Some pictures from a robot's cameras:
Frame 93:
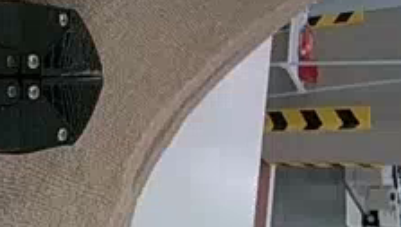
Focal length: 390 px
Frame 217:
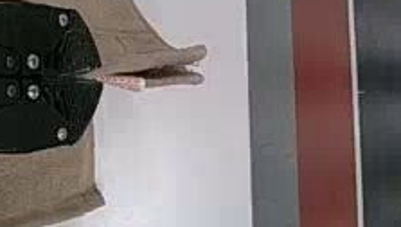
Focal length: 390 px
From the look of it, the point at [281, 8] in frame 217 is 2.1m from the camera.
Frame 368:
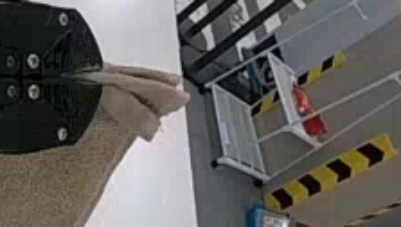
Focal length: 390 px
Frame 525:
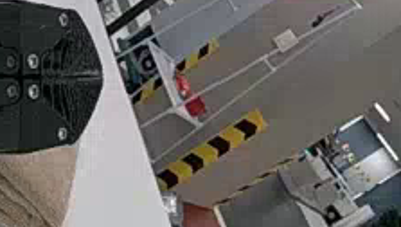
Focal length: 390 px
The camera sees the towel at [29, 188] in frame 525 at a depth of 0.3m.
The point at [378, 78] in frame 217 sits 3.3m from the camera.
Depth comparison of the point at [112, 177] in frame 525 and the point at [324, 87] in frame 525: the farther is the point at [324, 87] in frame 525.
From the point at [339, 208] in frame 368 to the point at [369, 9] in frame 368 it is 1.2m.
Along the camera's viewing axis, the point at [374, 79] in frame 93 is 2.0m out.
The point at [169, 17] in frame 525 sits 2.9m from the camera.
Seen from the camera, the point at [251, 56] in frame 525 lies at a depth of 2.4m.
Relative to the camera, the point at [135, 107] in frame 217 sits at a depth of 0.4m.
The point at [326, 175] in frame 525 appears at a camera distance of 8.3m.
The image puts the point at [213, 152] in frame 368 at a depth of 2.2m.
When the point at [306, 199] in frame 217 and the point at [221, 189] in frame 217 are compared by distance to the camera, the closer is the point at [221, 189] in frame 217.
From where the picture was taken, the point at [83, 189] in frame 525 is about 0.5m away.
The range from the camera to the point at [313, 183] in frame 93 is 4.3m.
